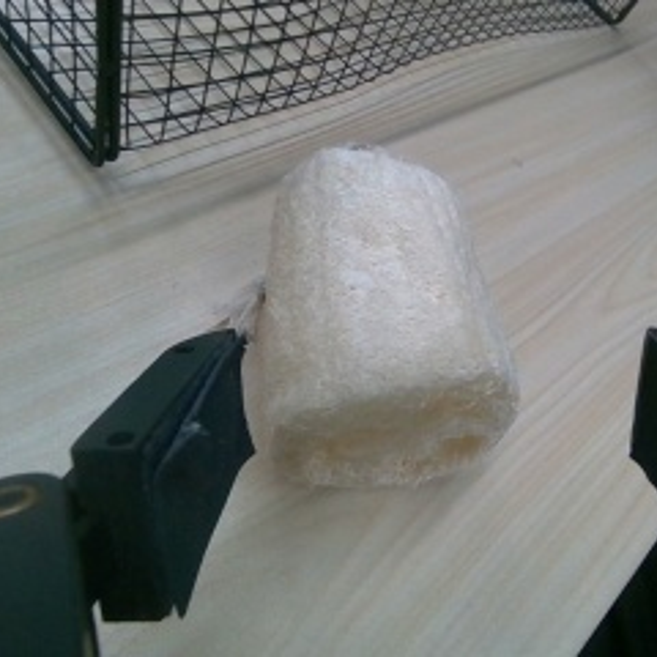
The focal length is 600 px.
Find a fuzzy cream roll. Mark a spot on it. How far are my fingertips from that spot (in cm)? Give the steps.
Where the fingertips would meet: pixel (434, 368), depth ≈ 11.4 cm
Fuzzy cream roll: pixel (390, 395), depth ≈ 12.4 cm
Forward = object depth − fingertip depth = 12.4 − 11.4 = 1.0 cm
Right of the fingertips ≈ -0.8 cm
Down from the fingertips ≈ 0.6 cm
Distance = √(forward² + right² + down²) = √(1.0² + (-0.8)² + 0.6²) = 1.4 cm
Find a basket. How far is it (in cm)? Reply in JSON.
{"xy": [146, 72], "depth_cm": 22.1}
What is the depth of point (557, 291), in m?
0.250
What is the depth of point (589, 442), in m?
0.217
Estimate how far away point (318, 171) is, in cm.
15.8
